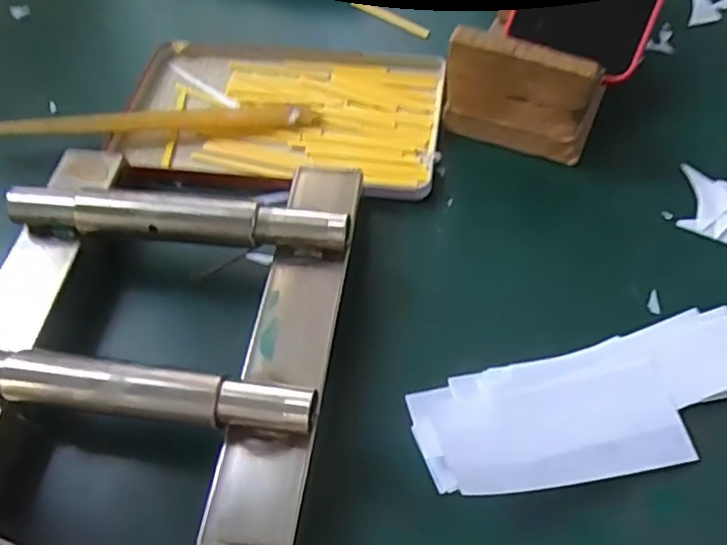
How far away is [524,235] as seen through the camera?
0.348 meters

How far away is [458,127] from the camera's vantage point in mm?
380

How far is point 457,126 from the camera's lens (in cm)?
38.1

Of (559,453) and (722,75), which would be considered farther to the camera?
(722,75)

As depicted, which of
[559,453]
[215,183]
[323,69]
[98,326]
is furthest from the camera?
[323,69]

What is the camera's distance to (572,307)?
0.325 meters

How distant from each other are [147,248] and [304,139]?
4.54 inches

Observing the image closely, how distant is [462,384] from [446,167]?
13.9 cm

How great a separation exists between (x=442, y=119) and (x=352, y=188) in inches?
3.31

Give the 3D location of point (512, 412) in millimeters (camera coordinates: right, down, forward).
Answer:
(67, 63, 284)

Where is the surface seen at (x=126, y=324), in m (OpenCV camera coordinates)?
(-0.129, 0.028, 0.341)

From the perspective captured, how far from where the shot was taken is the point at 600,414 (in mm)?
284

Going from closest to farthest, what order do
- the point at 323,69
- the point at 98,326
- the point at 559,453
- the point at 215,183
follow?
the point at 559,453 → the point at 98,326 → the point at 215,183 → the point at 323,69

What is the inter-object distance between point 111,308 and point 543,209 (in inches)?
9.67

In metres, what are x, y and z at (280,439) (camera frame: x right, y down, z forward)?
(-0.035, 0.071, 0.266)

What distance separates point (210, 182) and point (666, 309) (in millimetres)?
264

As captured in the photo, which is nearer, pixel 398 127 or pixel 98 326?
pixel 98 326

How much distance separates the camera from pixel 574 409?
0.285m

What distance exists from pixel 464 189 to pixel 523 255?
54 mm

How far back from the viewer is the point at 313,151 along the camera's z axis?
1.265 ft

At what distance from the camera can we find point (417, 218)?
1.162 feet

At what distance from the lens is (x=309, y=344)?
290 millimetres
